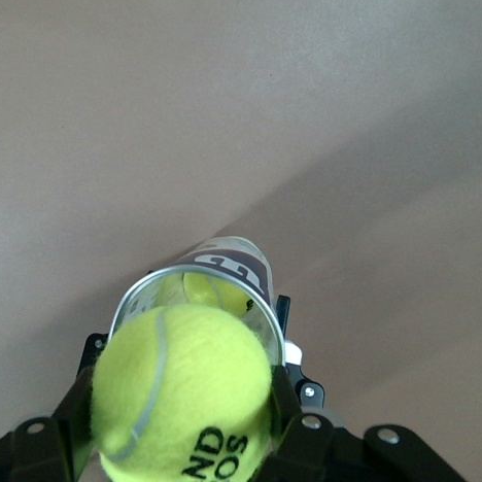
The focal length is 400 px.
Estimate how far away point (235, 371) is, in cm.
12.2
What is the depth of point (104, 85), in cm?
33.6
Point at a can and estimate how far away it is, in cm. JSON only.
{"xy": [230, 273], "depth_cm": 18.1}
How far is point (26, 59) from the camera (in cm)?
33.0
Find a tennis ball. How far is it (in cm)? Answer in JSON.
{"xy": [181, 389], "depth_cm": 11.3}
